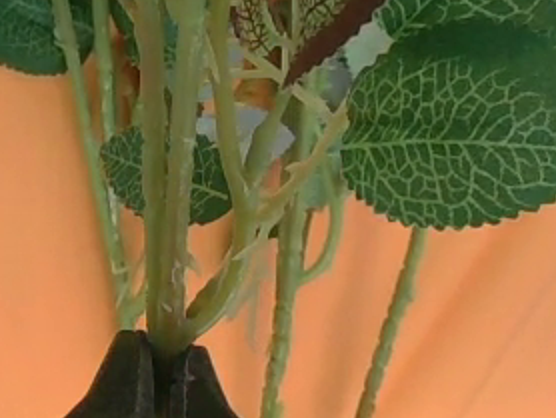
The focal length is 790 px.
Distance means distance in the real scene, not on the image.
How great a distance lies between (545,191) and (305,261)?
0.141 metres

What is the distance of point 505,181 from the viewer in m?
0.144

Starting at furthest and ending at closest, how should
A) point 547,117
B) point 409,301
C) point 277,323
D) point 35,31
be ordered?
point 409,301 > point 277,323 > point 35,31 > point 547,117

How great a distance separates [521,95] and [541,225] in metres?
0.240

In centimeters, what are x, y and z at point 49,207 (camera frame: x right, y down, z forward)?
(-6.5, -0.1, 21.6)

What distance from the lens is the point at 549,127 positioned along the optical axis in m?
0.140

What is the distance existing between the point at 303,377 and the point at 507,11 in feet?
0.590

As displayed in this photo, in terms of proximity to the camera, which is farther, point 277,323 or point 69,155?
point 277,323

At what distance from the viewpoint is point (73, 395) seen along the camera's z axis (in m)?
0.234

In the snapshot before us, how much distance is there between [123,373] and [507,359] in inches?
11.46

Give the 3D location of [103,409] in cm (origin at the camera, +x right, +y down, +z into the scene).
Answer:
(-2.3, 2.7, 10.2)

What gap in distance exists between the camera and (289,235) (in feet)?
0.810

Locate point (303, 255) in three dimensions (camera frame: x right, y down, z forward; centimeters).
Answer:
(0.7, 1.5, 25.7)

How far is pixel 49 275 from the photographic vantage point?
0.724ft

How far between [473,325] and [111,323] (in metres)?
0.178

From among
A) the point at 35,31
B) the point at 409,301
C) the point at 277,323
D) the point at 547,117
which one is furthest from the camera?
the point at 409,301

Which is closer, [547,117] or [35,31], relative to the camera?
[547,117]

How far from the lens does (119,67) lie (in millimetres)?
209

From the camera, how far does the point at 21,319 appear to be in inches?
8.57

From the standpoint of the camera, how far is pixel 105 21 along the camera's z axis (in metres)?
0.200

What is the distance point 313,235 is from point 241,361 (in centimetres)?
5.1

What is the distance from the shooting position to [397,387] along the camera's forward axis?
1.086ft
